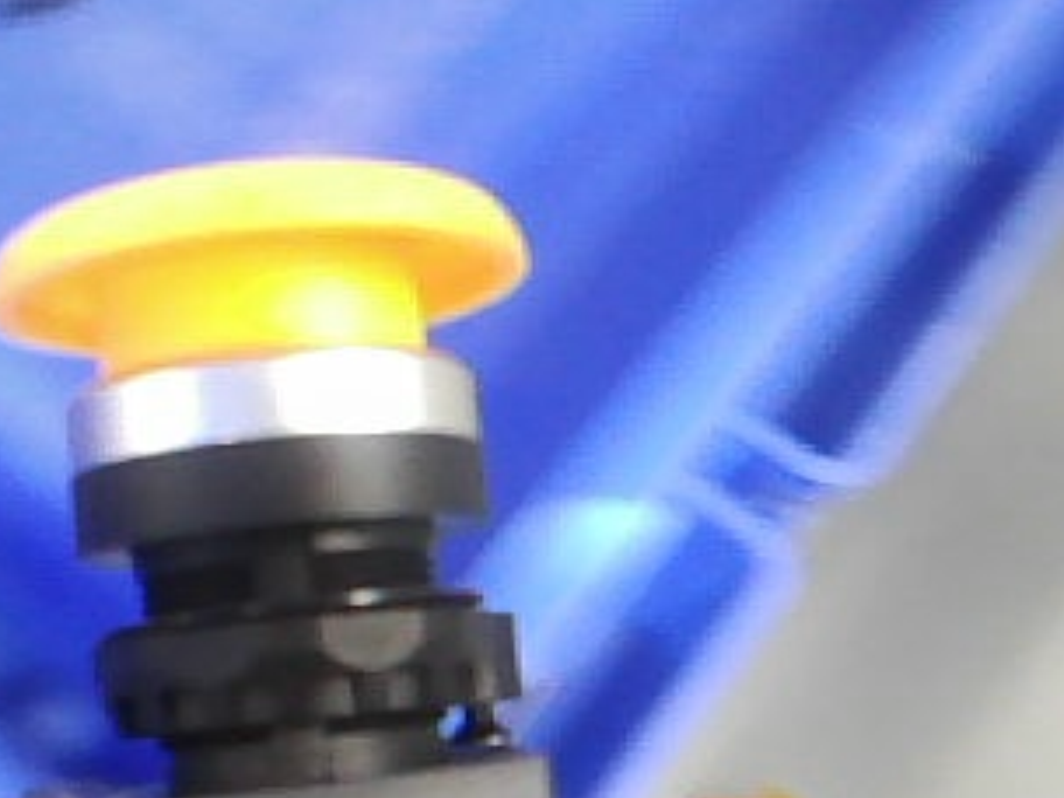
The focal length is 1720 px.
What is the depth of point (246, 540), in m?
0.12
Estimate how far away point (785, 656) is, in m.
1.27
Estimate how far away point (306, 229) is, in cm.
11.2
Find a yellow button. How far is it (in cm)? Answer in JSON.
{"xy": [246, 257], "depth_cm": 11.3}
